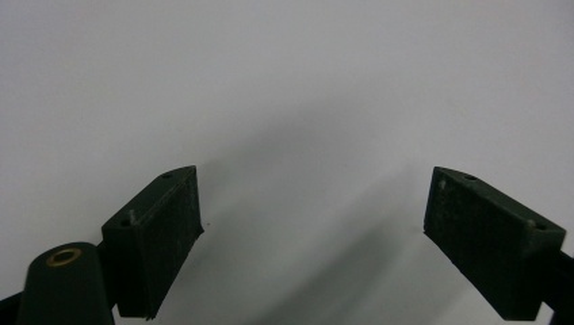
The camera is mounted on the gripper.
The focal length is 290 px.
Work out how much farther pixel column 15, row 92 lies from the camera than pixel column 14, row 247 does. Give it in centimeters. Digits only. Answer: 2.5
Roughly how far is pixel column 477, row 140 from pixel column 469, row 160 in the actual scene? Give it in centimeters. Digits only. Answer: 1.2
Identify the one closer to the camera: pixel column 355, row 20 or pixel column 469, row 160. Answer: pixel column 469, row 160
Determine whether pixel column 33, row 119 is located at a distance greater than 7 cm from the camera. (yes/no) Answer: Yes.
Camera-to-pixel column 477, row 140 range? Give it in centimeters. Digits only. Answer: 13.6
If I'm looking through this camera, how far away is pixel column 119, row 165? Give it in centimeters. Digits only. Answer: 11.9
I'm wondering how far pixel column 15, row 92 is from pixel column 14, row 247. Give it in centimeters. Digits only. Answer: 7.0
